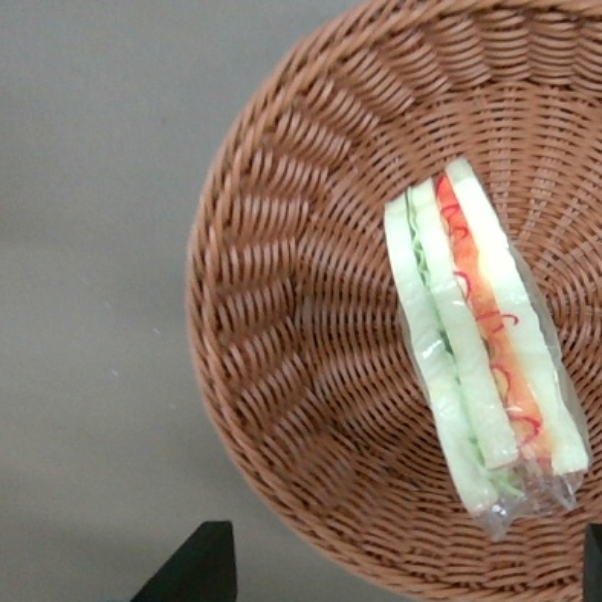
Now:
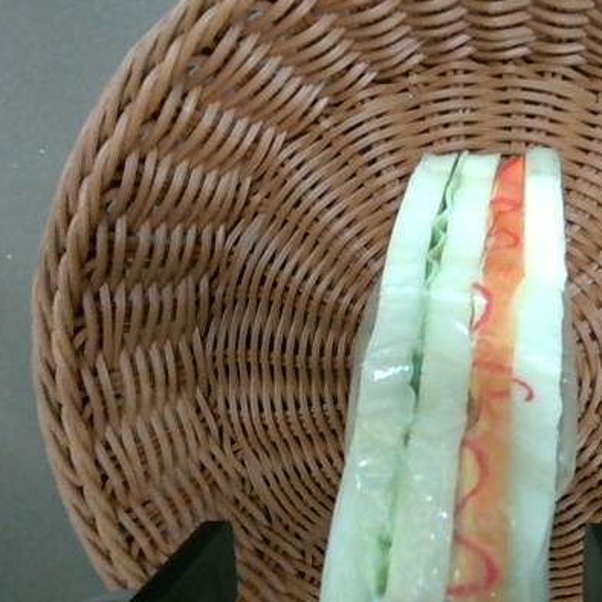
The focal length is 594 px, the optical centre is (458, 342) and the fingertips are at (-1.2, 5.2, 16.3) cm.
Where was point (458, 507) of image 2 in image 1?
[504, 402]
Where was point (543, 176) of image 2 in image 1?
[463, 180]
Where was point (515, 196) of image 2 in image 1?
[452, 201]
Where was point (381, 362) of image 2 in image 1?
[423, 346]
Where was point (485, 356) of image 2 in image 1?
[480, 312]
